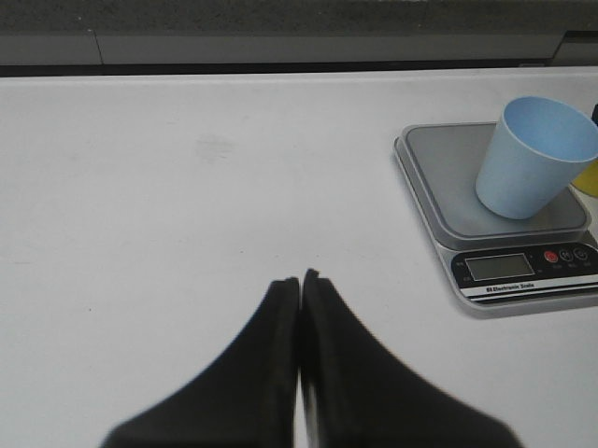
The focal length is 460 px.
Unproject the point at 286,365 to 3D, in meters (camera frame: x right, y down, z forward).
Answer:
(-0.002, 0.028, 0.079)

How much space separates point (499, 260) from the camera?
38.8cm

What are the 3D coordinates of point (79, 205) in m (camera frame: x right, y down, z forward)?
(-0.199, 0.002, 0.417)

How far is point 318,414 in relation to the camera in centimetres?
8.0

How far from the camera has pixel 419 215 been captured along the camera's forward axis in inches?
17.44

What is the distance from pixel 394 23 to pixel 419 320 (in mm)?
358

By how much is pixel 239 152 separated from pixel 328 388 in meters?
0.423

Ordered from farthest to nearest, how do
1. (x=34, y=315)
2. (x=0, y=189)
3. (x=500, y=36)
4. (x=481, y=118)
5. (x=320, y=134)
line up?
(x=500, y=36) → (x=481, y=118) → (x=320, y=134) → (x=0, y=189) → (x=34, y=315)

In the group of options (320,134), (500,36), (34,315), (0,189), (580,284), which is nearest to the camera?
(34,315)

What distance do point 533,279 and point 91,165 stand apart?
0.415 metres

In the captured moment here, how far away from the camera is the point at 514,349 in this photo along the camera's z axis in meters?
0.360

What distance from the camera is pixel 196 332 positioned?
0.348 m

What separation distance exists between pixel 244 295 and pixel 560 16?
0.524m

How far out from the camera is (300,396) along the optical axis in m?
0.296

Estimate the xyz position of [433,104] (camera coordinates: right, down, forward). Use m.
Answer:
(0.164, -0.122, 0.565)

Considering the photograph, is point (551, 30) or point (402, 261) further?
point (551, 30)

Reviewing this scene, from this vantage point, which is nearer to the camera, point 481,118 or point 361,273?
point 361,273

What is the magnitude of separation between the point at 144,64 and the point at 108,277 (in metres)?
0.289

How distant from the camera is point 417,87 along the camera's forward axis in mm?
587

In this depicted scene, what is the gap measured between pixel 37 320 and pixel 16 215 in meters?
0.111

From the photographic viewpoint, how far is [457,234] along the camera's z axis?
385 mm

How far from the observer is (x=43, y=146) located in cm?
46.2

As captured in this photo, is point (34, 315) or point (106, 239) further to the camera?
point (106, 239)
